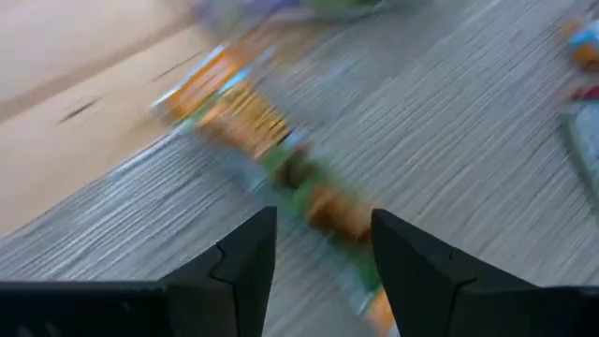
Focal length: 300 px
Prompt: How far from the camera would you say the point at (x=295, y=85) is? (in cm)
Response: Around 15.9 centimeters.

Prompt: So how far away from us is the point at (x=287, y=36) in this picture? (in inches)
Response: I'd estimate 6.4 inches.

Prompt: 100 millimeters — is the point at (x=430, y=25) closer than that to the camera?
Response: No.

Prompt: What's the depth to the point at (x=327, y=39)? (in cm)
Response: The camera is 16.8 centimeters from the point at (x=327, y=39).

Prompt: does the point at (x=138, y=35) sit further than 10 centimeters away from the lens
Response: Yes.

